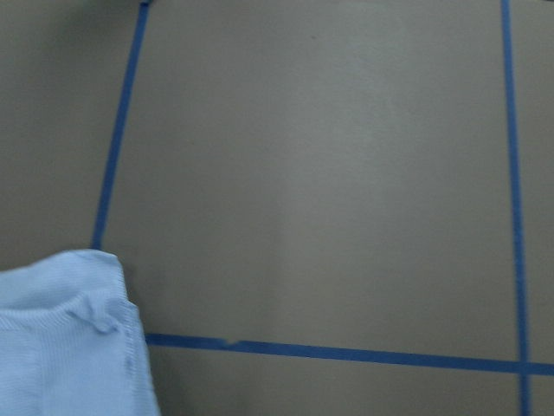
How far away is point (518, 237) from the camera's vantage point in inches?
15.14

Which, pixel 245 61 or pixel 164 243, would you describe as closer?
pixel 164 243

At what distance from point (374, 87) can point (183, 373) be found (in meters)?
0.33

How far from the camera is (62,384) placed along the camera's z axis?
32.7 centimetres

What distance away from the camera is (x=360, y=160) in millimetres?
397

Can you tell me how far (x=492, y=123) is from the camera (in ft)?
1.36

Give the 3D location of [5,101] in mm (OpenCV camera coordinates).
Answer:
(-268, -103, 393)

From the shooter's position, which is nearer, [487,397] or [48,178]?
[487,397]

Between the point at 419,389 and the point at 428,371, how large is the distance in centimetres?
1.7

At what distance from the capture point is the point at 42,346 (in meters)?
0.33

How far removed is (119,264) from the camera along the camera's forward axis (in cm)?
35.8

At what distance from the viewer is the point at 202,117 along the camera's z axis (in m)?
0.40

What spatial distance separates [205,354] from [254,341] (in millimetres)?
44

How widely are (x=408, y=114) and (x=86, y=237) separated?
334mm

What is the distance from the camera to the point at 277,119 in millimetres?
404

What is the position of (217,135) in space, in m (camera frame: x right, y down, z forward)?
(-0.060, -0.070, 0.396)

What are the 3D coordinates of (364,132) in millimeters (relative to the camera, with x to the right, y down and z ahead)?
(88, -75, 405)

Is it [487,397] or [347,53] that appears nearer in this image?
[487,397]

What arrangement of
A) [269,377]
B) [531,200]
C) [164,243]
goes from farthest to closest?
[531,200]
[164,243]
[269,377]

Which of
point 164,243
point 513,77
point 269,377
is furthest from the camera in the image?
point 513,77

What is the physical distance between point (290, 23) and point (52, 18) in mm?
251

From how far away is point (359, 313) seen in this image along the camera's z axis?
0.36 m

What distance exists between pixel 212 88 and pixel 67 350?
275 mm
